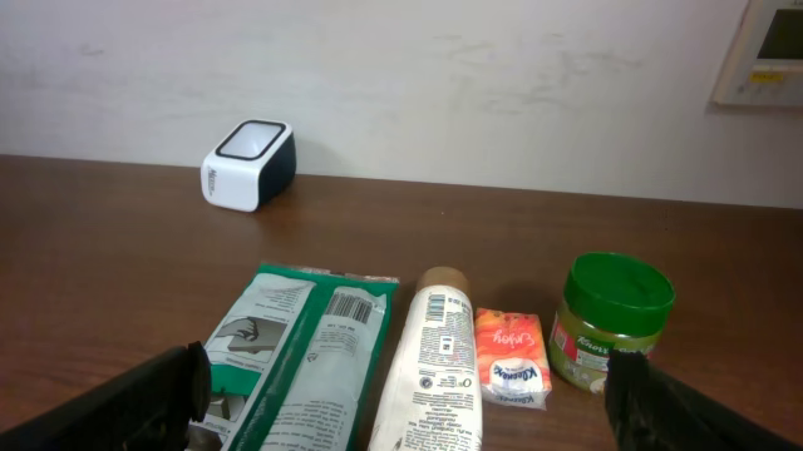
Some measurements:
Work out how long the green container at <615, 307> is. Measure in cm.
10 cm.
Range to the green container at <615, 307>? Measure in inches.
10 in.
